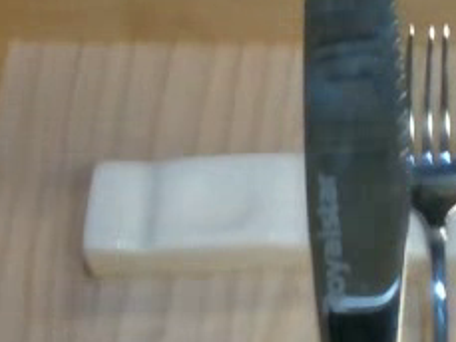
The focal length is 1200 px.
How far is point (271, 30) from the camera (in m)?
0.481
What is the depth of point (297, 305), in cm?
44.7
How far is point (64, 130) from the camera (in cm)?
49.6
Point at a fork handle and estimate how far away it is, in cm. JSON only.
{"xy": [437, 233], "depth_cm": 42.2}
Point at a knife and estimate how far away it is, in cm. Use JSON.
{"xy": [357, 92], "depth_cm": 15.7}
